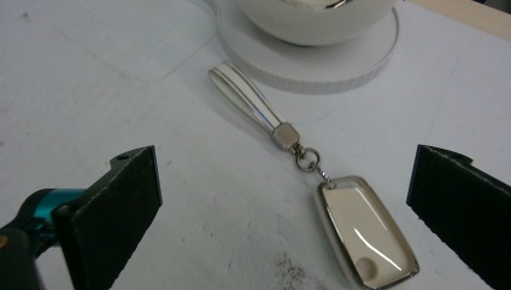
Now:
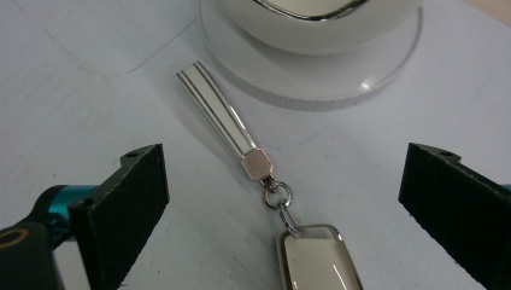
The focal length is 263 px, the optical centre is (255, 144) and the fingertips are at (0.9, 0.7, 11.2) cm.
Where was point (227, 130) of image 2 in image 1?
[259, 110]
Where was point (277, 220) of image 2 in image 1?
[310, 180]
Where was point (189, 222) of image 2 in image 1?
[234, 190]
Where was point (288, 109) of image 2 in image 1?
[304, 94]
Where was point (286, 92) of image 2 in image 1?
[302, 77]
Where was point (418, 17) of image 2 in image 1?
[395, 17]
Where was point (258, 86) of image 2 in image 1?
[279, 75]
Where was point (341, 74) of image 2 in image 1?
[343, 61]
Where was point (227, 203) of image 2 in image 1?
[264, 171]
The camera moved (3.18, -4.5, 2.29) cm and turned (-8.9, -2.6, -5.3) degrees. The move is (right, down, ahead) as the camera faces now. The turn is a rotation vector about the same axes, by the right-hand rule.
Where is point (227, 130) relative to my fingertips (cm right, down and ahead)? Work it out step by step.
Same point in image 1: (259, 110)
Lens distortion: small
Corrected for the turn = (259, 110) rotated by (8.9, 2.6, 5.3) degrees = (276, 68)
Shift in y = 68 - 130 = -62 px
Pixels from centre = 68 - 144 = -76 px
Depth = (focal length * move down - pixels from centre * move ahead) / shift = (263 * (-4.5) - (-76) * 2.29) / (-62) = (-1183.5 - (-174.04)) / (-62) = -1009.46 / (-62) = 16.3 cm
Right of the camera = (x - centre x) * depth / focal length = (227 - 255) * 16.3 / 263 = -1.7 cm
Down from the camera = (y - centre y) * depth / focal length = (130 - 144) * 16.3 / 263 = -0.9 cm
Offset = (right, down, depth) - fingertips = (-1.7, -0.9, 16.3) - (0.9, 0.7, 11.2) = (-2.6, -1.6, 5.1) cm
Between the fingers? no
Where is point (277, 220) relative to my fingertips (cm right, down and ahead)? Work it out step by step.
Same point in image 1: (310, 180)
Lens distortion: small
Corrected for the turn = (310, 180) rotated by (8.9, 2.6, 5.3) degrees = (320, 145)
Shift in y = 145 - 220 = -75 px
Pixels from centre = 145 - 144 = 1 px
Depth = (focal length * move down - pixels from centre * move ahead) / shift = (263 * (-4.5) - 1 * 2.29) / (-75) = (-1183.5 - 2.29) / (-75) = -1185.79 / (-75) = 15.8 cm
Right of the camera = (x - centre x) * depth / focal length = (277 - 255) * 15.8 / 263 = 1.3 cm
Down from the camera = (y - centre y) * depth / focal length = (220 - 144) * 15.8 / 263 = 4.6 cm
Offset = (right, down, depth) - fingertips = (1.3, 4.6, 15.8) - (0.9, 0.7, 11.2) = (0.4, 3.9, 4.6) cm
Between the fingers? no
